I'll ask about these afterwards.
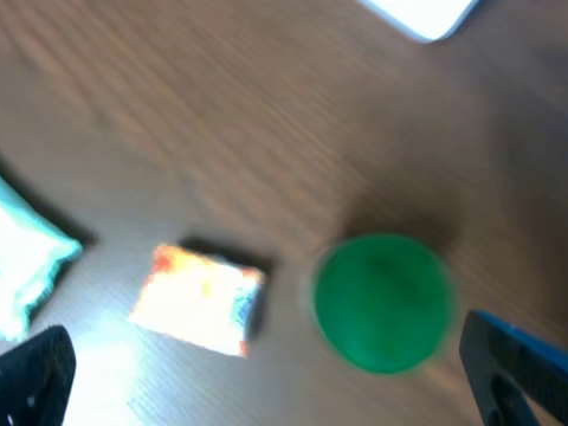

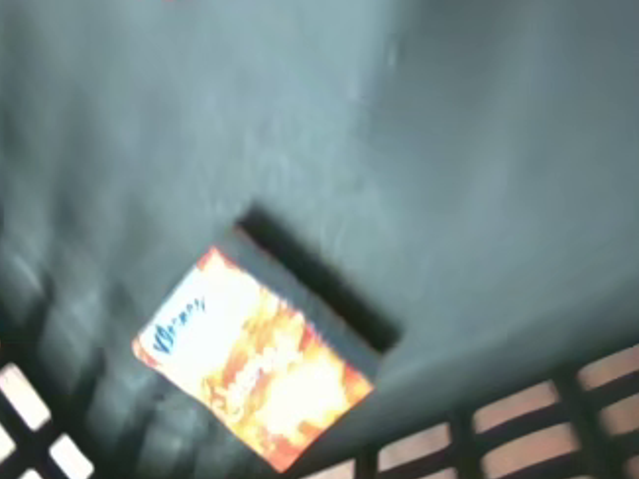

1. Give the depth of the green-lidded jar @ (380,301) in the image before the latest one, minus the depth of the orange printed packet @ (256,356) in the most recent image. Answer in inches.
-1.4 inches
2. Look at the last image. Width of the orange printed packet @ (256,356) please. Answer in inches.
2.8 inches
